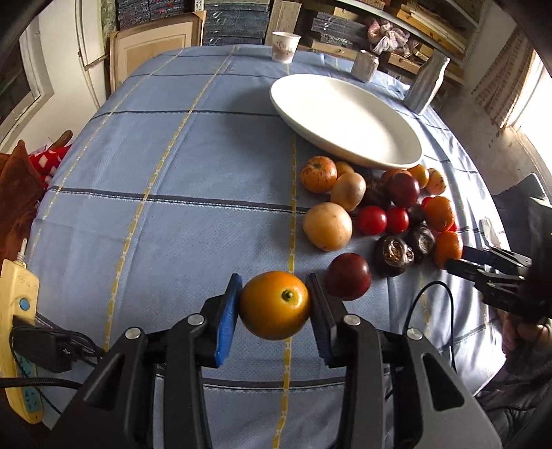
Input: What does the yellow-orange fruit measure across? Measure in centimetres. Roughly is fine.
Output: 3 centimeters.
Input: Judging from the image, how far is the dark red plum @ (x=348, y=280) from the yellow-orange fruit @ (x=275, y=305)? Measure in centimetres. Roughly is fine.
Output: 8 centimeters.
